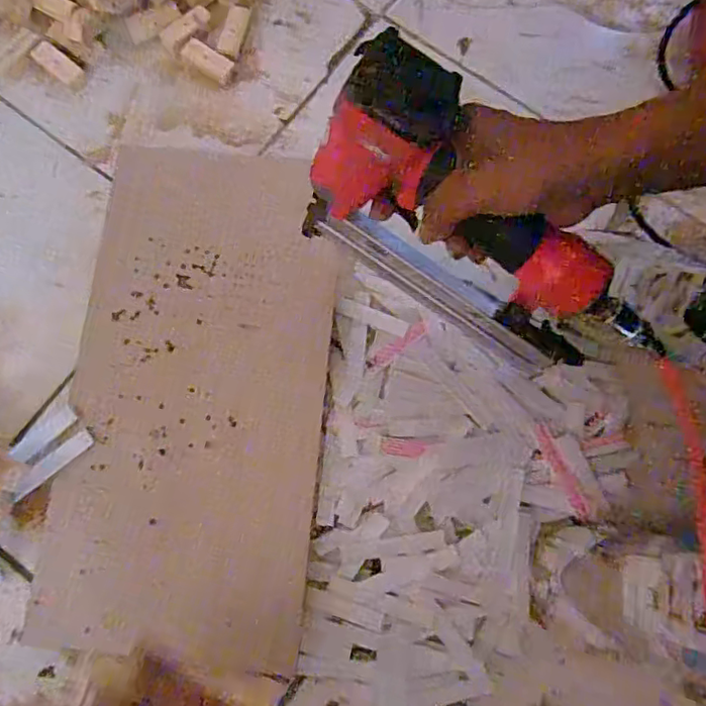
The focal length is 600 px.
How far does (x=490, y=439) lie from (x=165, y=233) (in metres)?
0.331

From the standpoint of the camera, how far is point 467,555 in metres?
0.488

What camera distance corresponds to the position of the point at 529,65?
59.6 cm

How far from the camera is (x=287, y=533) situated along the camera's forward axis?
0.491 m

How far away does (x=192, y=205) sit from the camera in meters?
0.530

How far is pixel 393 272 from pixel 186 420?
0.684 ft

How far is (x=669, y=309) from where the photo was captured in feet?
1.529

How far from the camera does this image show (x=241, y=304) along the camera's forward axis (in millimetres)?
507

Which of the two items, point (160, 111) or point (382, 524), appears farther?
point (160, 111)

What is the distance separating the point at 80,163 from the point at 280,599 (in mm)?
426

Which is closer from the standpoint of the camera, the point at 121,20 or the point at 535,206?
the point at 535,206

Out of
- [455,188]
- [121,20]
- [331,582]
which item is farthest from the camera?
[121,20]

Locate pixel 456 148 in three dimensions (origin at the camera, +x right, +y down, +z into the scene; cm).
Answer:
(6.0, -12.0, 34.7)

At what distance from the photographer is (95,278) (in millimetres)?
509

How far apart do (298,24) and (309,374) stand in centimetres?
35.5

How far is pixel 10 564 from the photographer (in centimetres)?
46.8

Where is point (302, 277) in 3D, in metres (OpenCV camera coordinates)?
(-0.046, -0.068, 0.524)

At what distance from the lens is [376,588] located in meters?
0.483

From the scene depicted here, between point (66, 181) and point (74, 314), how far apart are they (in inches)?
5.31

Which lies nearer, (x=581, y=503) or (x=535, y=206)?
(x=535, y=206)

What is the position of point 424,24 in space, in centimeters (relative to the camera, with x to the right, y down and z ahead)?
(7.2, -33.5, 59.3)

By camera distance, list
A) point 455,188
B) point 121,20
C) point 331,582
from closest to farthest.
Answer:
point 455,188 < point 331,582 < point 121,20

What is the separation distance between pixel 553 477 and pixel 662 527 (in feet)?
0.270
